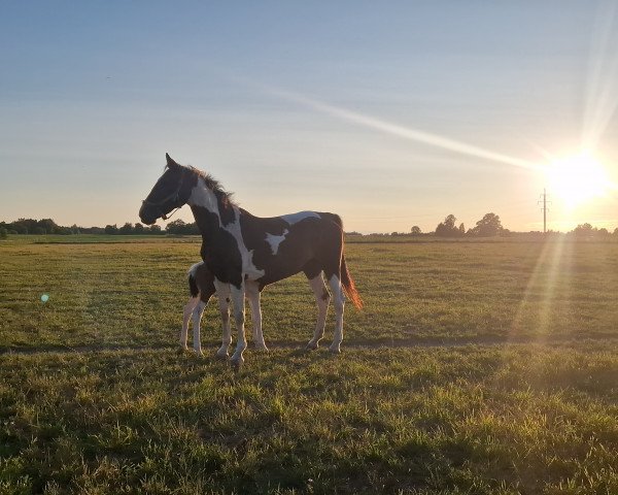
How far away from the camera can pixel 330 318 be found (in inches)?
640

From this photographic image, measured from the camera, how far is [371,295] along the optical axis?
21672 millimetres

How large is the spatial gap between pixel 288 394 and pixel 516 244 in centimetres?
7179

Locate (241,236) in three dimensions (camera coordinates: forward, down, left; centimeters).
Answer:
(941, -19, 121)

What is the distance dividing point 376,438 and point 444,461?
2.48 feet

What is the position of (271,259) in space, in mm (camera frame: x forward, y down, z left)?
(9719, 218, 693)

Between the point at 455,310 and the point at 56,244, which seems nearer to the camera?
the point at 455,310

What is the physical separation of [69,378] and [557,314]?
14.7 metres

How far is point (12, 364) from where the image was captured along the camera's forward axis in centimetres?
902

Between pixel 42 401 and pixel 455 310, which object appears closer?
pixel 42 401

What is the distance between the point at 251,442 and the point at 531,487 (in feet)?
8.60

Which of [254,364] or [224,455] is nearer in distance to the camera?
[224,455]

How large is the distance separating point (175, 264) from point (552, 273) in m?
25.7

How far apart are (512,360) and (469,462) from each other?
5179 mm

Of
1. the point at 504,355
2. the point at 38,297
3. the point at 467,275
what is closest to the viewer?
the point at 504,355

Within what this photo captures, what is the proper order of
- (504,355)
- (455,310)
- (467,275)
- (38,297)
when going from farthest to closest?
(467,275)
(38,297)
(455,310)
(504,355)

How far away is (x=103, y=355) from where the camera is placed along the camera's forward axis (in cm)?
986

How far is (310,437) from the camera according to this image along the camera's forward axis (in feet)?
18.0

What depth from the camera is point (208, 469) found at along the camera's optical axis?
492 centimetres

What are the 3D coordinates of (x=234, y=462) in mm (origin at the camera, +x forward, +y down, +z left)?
(4941, 2014, 700)

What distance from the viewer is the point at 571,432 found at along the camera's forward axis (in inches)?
216

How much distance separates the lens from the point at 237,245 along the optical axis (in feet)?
30.6

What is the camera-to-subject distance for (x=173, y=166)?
8.92m
